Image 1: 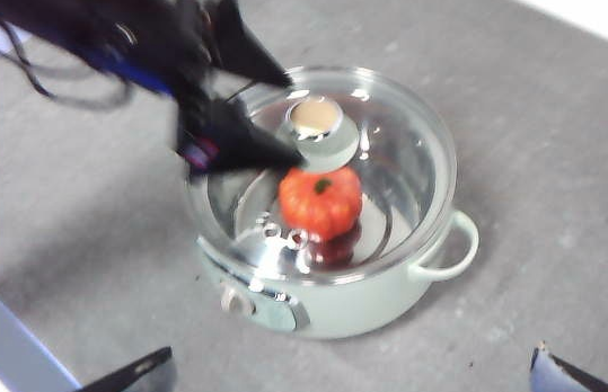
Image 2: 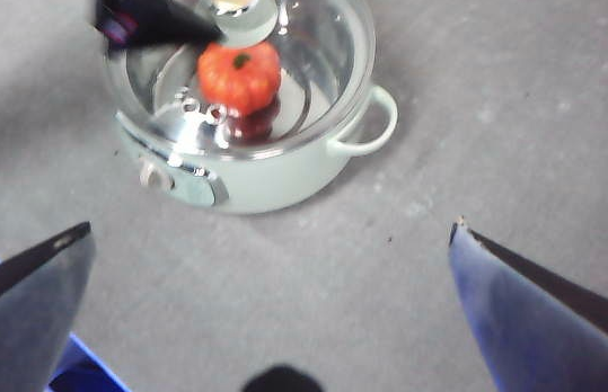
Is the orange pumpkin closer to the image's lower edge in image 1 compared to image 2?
yes
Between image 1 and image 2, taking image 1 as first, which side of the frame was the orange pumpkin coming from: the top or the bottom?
the bottom
